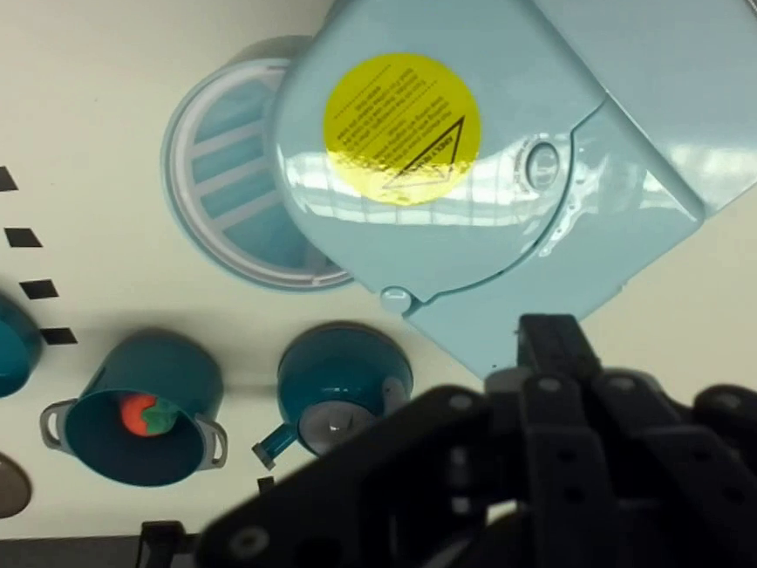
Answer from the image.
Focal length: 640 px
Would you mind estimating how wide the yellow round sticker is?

Best guess: 6.4 cm.

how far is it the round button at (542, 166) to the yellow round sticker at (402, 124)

Estimated: 6.1 cm.

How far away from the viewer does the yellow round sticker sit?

Somewhere near 26.1 cm.

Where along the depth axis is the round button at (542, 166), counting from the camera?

Close to 27.0 cm.

